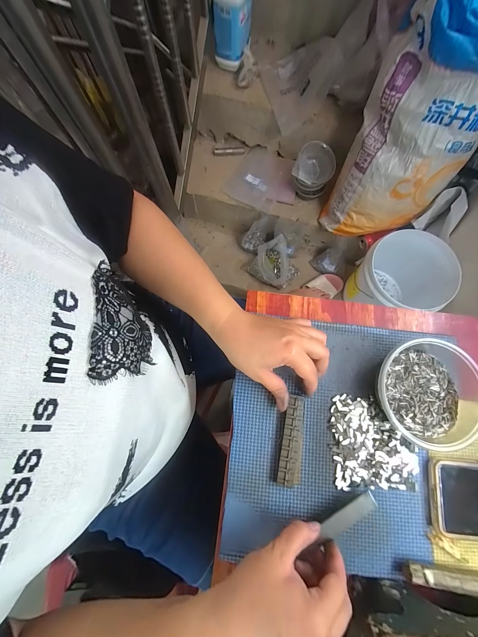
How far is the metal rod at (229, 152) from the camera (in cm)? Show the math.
Endpoints: (213, 152), (245, 150)
True span ≈ 12.3 cm
Span in pixels = √((245 − 213)² + (152 − 150)²) = 32 px
Focal length ≈ 250 px
Distance = focal length × true span / span in pixels = 250 × 12.3 / 32 = 96.1 cm
